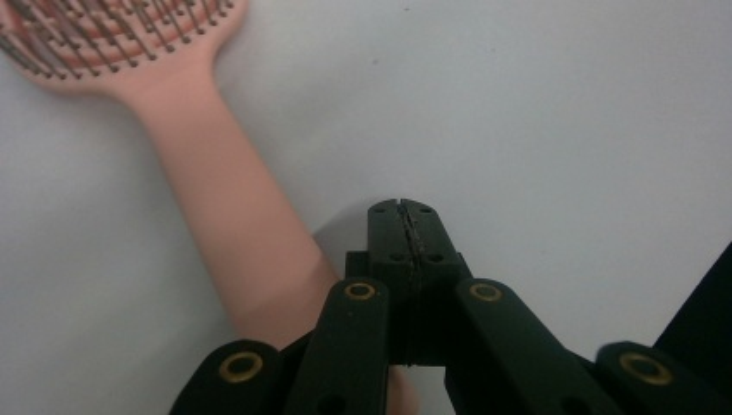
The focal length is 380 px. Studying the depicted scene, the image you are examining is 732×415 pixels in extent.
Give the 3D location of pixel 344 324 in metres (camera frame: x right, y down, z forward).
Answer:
(-0.004, 0.019, 0.062)

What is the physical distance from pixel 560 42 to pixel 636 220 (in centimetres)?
7.2

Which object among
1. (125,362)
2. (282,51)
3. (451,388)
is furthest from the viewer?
(282,51)

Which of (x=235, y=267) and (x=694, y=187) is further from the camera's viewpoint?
(x=694, y=187)

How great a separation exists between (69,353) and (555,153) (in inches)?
6.38

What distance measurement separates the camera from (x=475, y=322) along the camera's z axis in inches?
2.48

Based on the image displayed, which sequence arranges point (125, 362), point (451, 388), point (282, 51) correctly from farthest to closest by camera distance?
point (282, 51)
point (125, 362)
point (451, 388)

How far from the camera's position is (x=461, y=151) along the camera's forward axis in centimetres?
12.8

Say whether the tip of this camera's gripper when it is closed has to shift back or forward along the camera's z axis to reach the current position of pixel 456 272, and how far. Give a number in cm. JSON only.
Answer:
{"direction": "back", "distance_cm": 3.6}

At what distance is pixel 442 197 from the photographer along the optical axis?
124mm

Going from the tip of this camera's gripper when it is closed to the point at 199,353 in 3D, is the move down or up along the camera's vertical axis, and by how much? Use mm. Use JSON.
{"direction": "down", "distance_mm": 34}

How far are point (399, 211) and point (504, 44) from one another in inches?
3.49

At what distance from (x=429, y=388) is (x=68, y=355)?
3.82 inches

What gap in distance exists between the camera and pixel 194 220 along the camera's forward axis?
0.323 ft

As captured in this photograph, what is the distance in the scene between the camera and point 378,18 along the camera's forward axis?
0.136m

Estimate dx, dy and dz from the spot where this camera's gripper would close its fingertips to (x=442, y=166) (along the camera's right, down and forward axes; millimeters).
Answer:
(16, -21, 13)

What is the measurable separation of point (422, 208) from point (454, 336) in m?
0.034

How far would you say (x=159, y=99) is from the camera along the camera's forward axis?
113 millimetres

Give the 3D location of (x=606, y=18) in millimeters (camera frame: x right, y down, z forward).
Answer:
(96, -76, 149)

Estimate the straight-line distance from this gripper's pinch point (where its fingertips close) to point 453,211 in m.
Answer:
0.022

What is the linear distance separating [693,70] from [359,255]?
0.159m

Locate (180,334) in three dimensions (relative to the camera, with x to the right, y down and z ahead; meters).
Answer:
(-0.053, 0.036, 0.105)

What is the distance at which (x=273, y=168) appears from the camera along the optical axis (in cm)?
11.9

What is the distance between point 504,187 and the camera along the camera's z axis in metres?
0.127

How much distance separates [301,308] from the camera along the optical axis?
8.6 centimetres

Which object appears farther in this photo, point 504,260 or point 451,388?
point 504,260

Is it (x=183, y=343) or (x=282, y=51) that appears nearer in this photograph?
(x=183, y=343)
